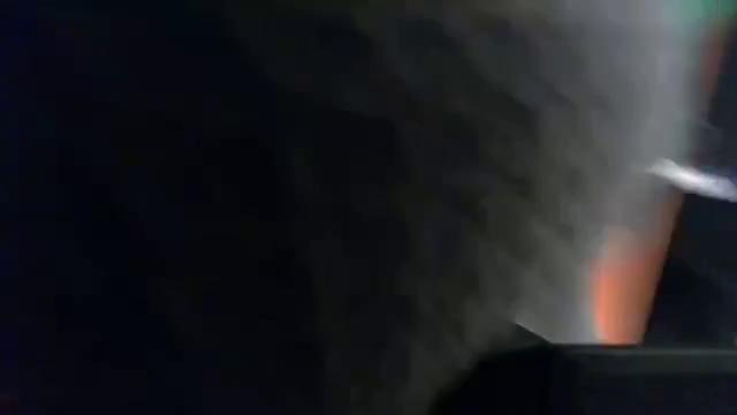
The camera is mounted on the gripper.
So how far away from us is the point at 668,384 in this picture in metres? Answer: 0.036 metres
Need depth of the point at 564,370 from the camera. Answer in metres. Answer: 0.036 metres
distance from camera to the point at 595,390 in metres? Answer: 0.036 metres
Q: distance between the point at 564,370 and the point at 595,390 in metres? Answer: 0.003 metres
